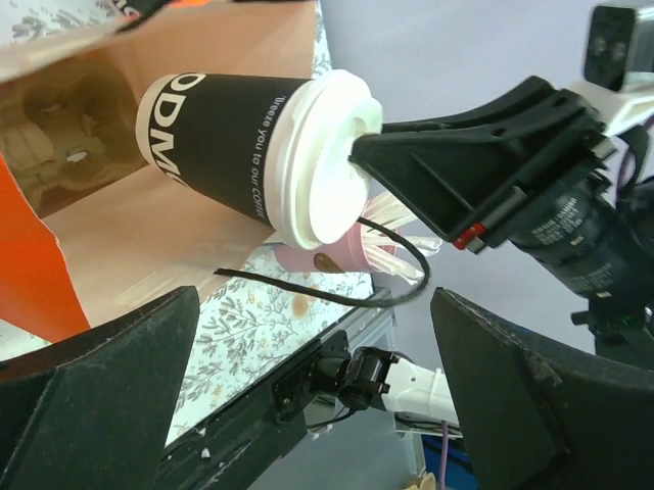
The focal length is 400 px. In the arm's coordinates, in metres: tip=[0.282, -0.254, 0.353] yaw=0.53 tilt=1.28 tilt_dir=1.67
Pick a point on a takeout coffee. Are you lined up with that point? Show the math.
Takeout coffee: pixel (260, 143)
Going straight down, the gripper lands at: (2, 307)
Error right in the picture: about -0.001 m
Error up in the picture: about 0.069 m
Picture right, in the arm's axes = (cos(yaw), sin(yaw)) = (cos(0.53), sin(0.53)) = (0.863, 0.506)
Picture up, in the arm's axes = (-sin(yaw), cos(yaw)) = (-0.506, 0.863)
Move = error right * picture right + error up * picture up = -0.001 * (0.863, 0.506) + 0.069 * (-0.506, 0.863) = (-0.036, 0.059) m
New position = tip + move = (0.282, -0.254) + (-0.036, 0.059) = (0.246, -0.195) m
Distance to move = sqrt((-0.036)^2 + 0.059^2) = 0.069 m
Lined up (within 0.02 m)? 0.069 >= 0.02, so no
